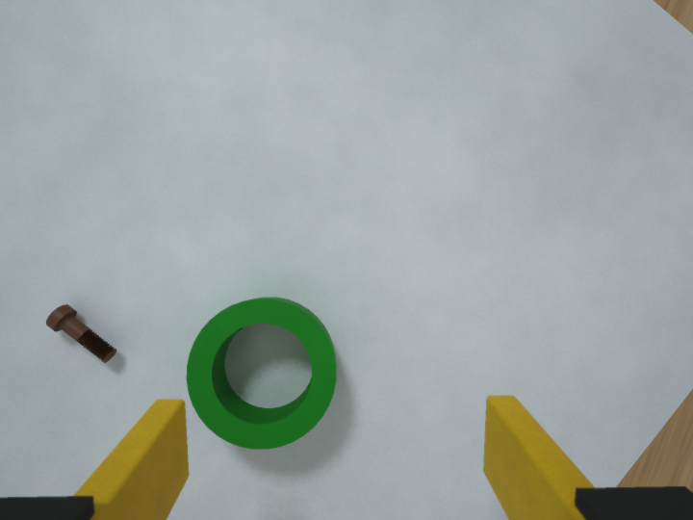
Q1. Where along the depth axis is the point at x=18, y=208, counting from the camera (m)? Digits only.
A1. 0.169

Q2. Would you say the bolt near x=79, y=332 sits under 0.07 meters away from the camera? Return a boolean.
A2. false

Q3. For this image, determine the depth of the point at x=631, y=73. Answer in m. Digits only.
A3. 0.180

Q4. Quick check: how far is the bolt near x=79, y=332 from the point at x=291, y=445 (m)? Digits only.
A4. 0.083

Q5. Roughly how far is the point at x=30, y=264 from the point at x=19, y=401 in the actual scene (m)? Digits only.
A5. 0.048

